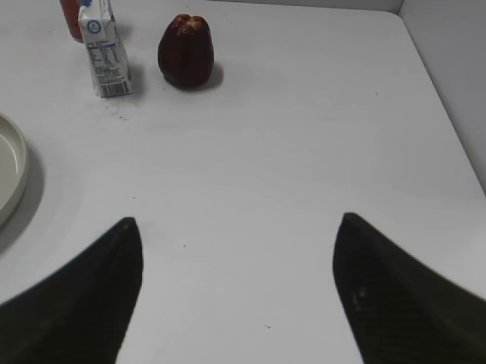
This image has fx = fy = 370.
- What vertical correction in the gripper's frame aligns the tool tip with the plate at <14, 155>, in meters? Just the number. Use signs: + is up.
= -0.072
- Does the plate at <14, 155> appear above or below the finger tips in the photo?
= above
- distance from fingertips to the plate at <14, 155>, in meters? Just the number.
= 0.350
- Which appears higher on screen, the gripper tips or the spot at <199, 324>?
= the gripper tips
